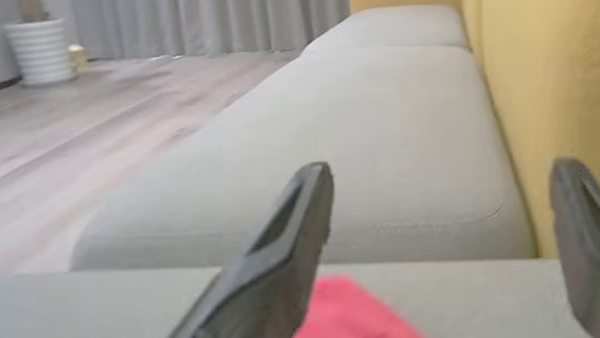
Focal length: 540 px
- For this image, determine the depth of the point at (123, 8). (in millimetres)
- 4160 millimetres.
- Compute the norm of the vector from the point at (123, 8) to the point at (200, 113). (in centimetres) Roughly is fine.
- 201 centimetres.
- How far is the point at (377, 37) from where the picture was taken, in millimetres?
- 1747 millimetres.
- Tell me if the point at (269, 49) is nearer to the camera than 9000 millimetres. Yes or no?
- Yes.
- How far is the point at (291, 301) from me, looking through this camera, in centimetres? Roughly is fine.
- 9 centimetres.
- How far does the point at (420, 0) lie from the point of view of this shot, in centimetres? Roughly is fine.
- 272 centimetres.
